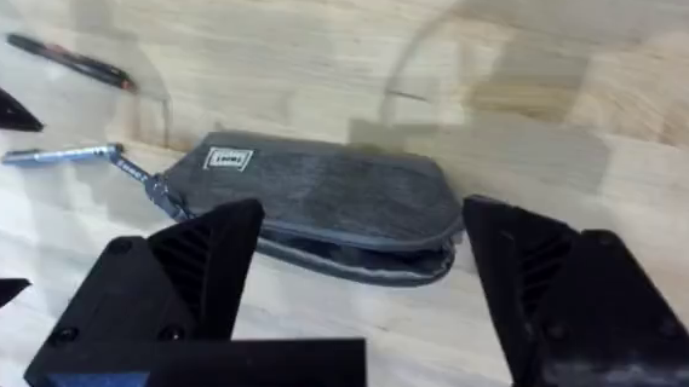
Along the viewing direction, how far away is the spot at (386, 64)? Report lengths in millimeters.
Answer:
341 mm.
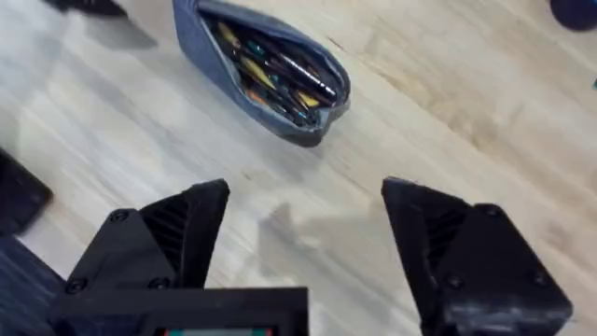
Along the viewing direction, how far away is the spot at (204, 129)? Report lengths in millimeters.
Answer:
441 mm.
